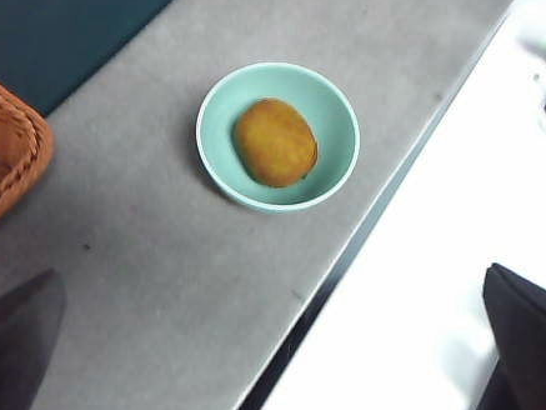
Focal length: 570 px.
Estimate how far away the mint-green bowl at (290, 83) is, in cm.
42.0
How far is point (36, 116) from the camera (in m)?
0.385
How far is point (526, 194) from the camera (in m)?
0.466
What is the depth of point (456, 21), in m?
0.541
